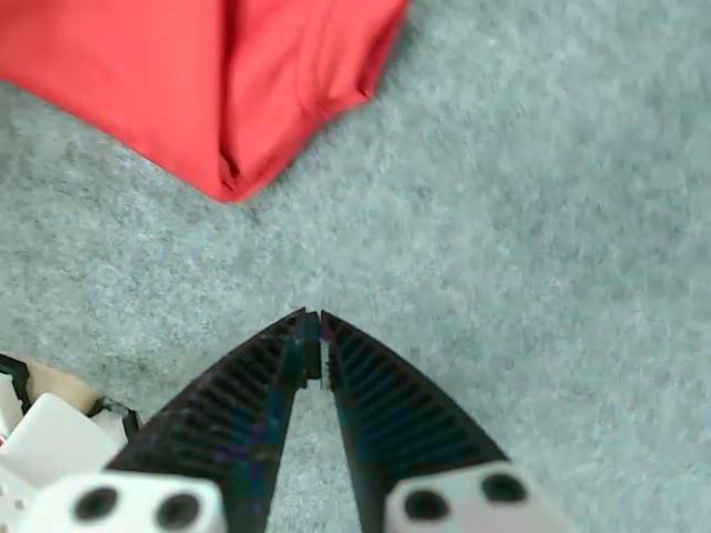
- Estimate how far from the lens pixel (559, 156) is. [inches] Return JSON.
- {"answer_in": 9.0}
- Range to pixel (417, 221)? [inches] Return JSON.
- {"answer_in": 9.2}
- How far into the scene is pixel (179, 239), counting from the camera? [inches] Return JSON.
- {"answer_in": 9.0}
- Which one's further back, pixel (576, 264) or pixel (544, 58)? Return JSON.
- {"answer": "pixel (576, 264)"}
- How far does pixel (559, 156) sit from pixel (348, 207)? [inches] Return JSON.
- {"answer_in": 3.9}
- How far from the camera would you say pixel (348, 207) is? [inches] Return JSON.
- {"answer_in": 9.0}
